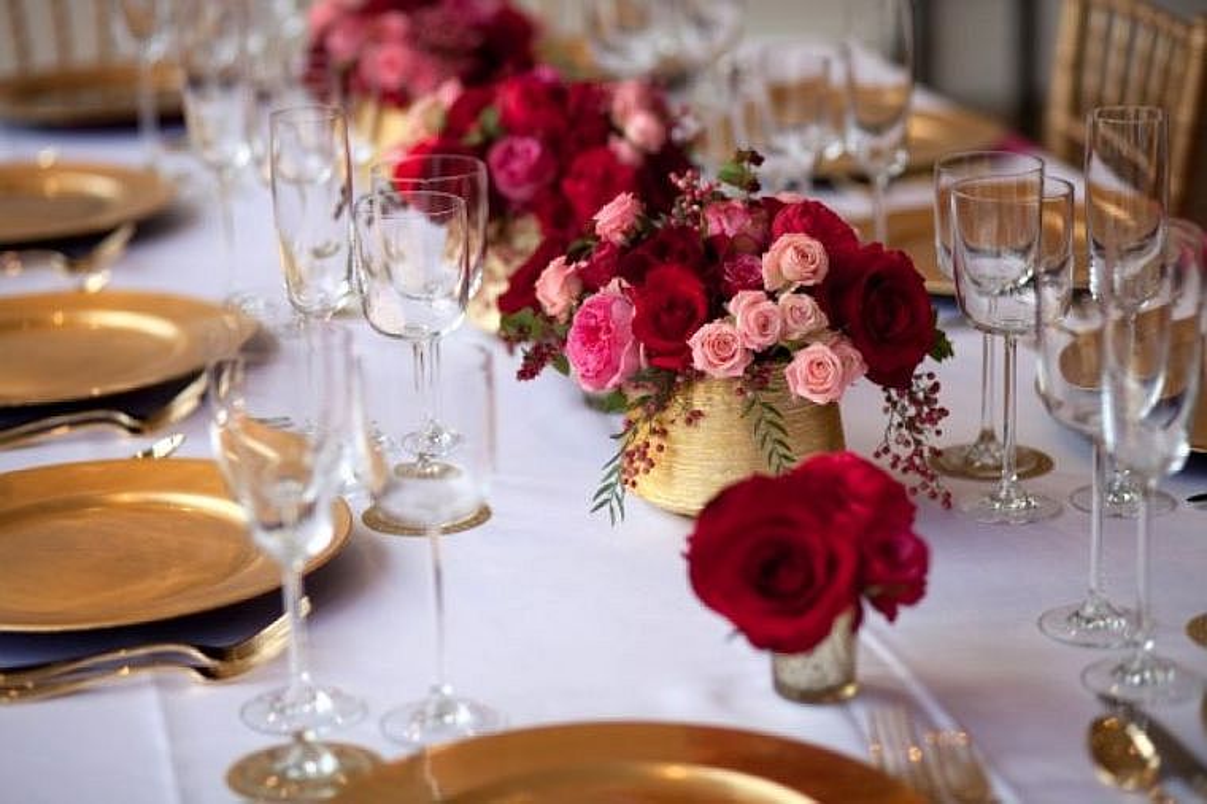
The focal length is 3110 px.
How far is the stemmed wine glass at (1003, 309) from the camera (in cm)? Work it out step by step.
Edge pixels: (994, 176), (1014, 523)
Real span ~ 22.5 cm
Span in pixels = sqrt((1014 - 994)**2 + (523 - 176)**2) = 348 px
Depth = focal length * real span / span in pixels = 3110 * 22.5 / 348 = 201.1 cm
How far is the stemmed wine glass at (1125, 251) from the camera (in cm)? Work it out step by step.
Edge pixels: (1127, 105), (1127, 514)
Real span ~ 27.8 cm
Span in pixels = 514 - 105 = 409 px
Depth = focal length * real span / span in pixels = 3110 * 27.8 / 409 = 211.4 cm
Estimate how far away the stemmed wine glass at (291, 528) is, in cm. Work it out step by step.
Edge pixels: (282, 338), (306, 803)
Real span ~ 25.8 cm
Span in pixels = sqrt((306 - 282)**2 + (803 - 338)**2) = 466 px
Depth = focal length * real span / span in pixels = 3110 * 25.8 / 466 = 172.2 cm
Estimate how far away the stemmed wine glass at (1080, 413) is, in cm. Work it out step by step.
Edge pixels: (1071, 187), (1077, 647)
Real span ~ 26.9 cm
Span in pixels = sqrt((1077 - 1071)**2 + (647 - 187)**2) = 460 px
Depth = focal length * real span / span in pixels = 3110 * 26.9 / 460 = 181.9 cm
